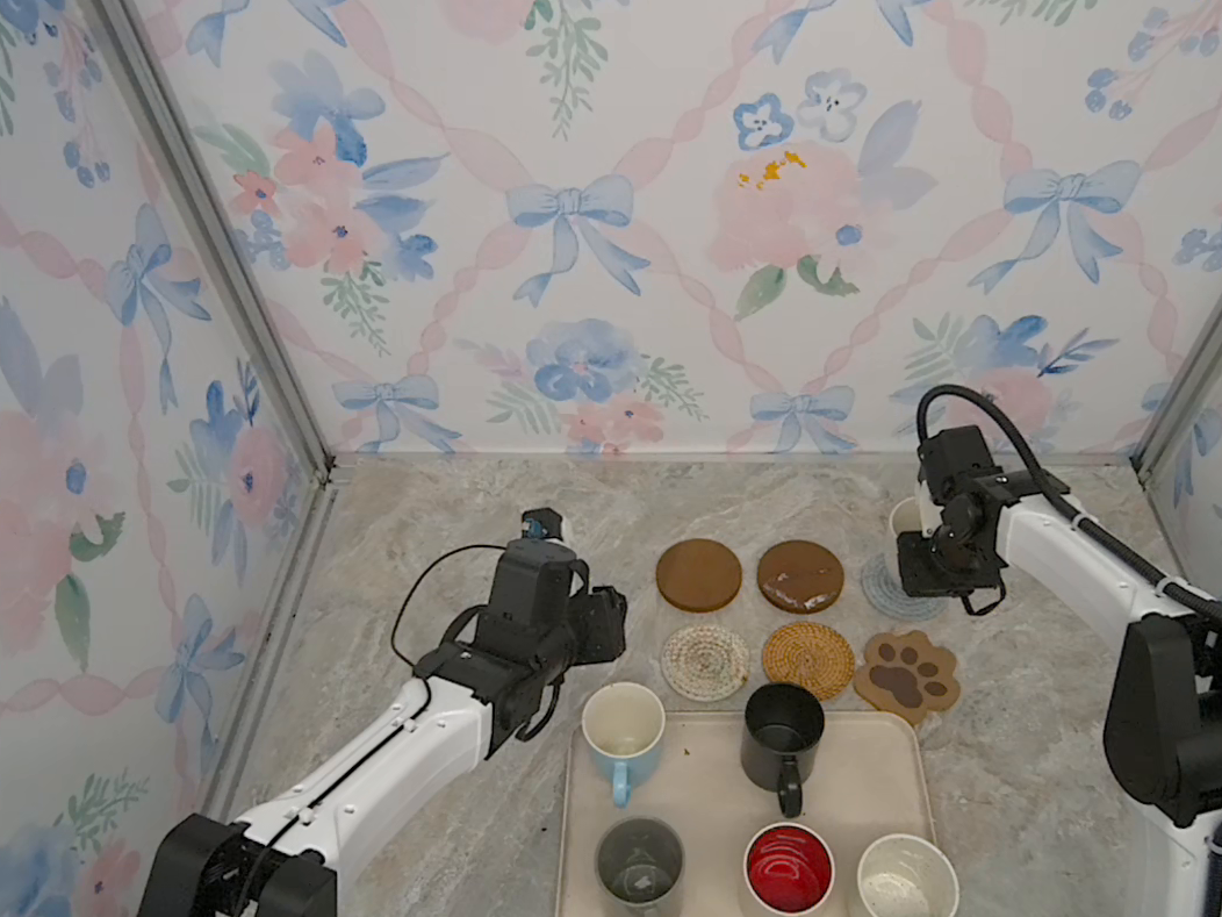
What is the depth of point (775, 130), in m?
0.919
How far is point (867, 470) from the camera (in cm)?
122.3
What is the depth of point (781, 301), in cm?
107.4
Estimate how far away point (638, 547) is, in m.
1.131
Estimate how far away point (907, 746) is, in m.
0.949
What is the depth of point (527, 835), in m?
0.892
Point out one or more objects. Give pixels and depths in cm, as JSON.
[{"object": "white and blue mug", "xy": [624, 723], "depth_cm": 87.9}, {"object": "glossy brown wooden coaster", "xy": [798, 577], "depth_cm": 109.6}, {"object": "woven rattan round coaster", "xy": [816, 657], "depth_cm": 102.7}, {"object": "clear patterned glass coaster", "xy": [705, 661], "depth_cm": 101.4}, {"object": "matte brown wooden coaster", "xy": [697, 573], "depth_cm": 110.3}, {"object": "red interior white mug", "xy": [790, 867], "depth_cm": 85.3}]
